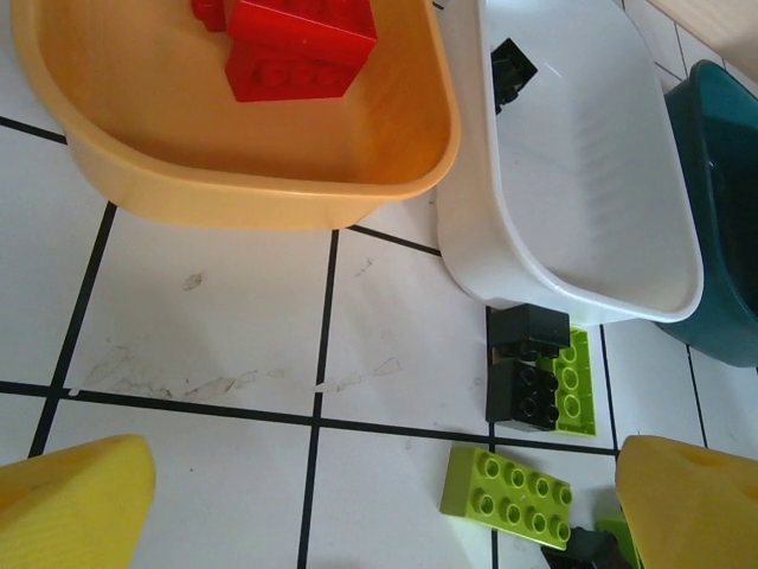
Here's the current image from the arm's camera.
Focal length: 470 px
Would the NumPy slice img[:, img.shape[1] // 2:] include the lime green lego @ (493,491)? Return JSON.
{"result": "yes"}
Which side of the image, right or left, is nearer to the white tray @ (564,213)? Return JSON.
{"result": "right"}
